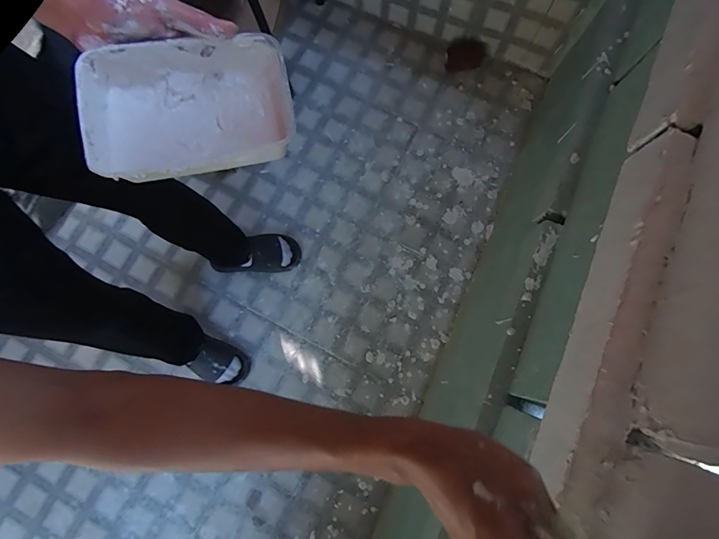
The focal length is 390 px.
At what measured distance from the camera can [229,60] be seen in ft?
1.204

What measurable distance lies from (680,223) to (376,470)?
0.386 meters

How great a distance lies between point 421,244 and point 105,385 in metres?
1.037

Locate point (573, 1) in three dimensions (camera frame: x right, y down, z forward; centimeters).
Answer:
(57.8, -72.5, 105.7)

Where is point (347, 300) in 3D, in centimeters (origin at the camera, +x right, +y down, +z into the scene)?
(-3.9, 9.6, 121.8)

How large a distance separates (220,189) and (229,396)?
41.84 inches

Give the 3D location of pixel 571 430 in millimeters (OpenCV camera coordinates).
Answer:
(229, 173, 422)

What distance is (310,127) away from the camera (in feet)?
4.303

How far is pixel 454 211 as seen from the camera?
1260 mm

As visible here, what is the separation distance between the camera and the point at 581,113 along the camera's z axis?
0.809 meters

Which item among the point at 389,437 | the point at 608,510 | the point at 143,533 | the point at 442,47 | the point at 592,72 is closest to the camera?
the point at 389,437

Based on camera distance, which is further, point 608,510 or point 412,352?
point 412,352

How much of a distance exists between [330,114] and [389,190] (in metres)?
0.332

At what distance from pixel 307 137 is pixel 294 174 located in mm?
140

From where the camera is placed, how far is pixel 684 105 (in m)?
0.439

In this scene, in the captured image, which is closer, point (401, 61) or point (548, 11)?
point (548, 11)

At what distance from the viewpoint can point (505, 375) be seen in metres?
0.650

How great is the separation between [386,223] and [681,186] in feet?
2.914

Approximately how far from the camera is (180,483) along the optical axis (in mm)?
1104

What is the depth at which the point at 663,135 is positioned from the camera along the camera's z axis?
1.431ft

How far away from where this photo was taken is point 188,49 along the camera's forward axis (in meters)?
0.345

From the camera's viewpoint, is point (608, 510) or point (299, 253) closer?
point (608, 510)

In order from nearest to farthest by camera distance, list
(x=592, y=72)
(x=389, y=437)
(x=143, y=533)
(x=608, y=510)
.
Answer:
(x=389, y=437), (x=608, y=510), (x=592, y=72), (x=143, y=533)
